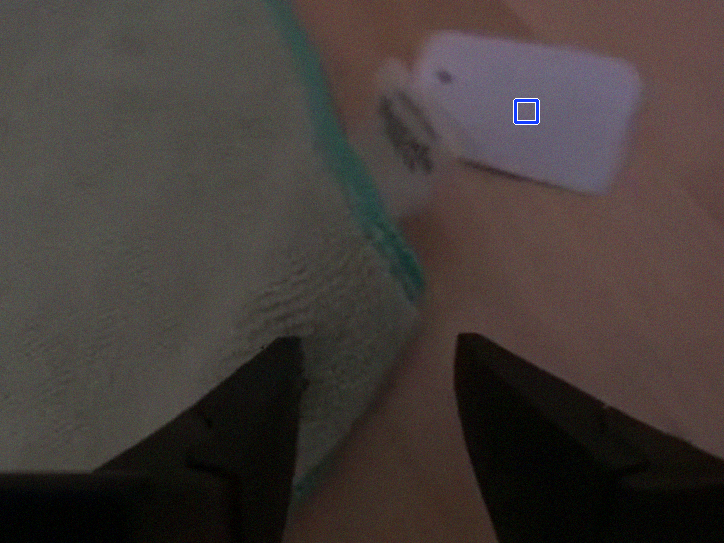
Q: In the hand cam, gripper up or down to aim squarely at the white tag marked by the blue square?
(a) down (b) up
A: b
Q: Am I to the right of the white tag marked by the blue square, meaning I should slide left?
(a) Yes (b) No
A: b
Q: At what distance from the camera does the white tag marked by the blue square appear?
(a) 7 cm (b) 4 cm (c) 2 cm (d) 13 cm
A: d
